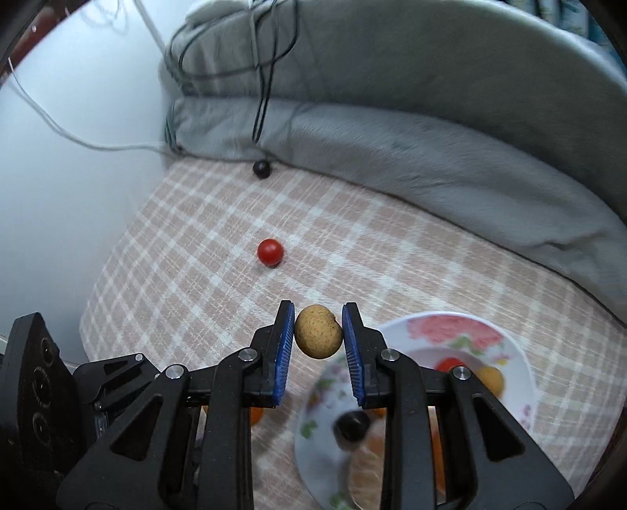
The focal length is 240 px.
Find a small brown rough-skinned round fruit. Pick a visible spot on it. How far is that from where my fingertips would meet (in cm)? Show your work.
Where the fingertips would meet: at (317, 314), depth: about 12.9 cm
Small brown rough-skinned round fruit: at (318, 335), depth: about 11.0 cm
Ahead = object depth - fingertip depth = 11.0 - 12.9 = -1.9 cm
Right of the fingertips: about 0.0 cm
Down from the fingertips: about 0.5 cm
Distance = sqrt(ahead^2 + right^2 + down^2) = sqrt((-1.9)^2 + 0.0^2 + 0.5^2) = 2.0 cm
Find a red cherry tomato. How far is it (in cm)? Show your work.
Pixel: (269, 250)
Edge pixels: (260, 242), (280, 262)
Apparent size = sqrt((280 - 260)^2 + (262 - 242)^2) = 28 px
Physical size: about 2.5 cm
Depth = focal length * physical size / apparent size = 240 * 2.5 / 28 = 21.4 cm
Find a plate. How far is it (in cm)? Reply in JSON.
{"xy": [430, 337], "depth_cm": 14.7}
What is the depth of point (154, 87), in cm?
28.4
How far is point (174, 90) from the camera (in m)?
0.321
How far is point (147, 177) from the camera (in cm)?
36.2
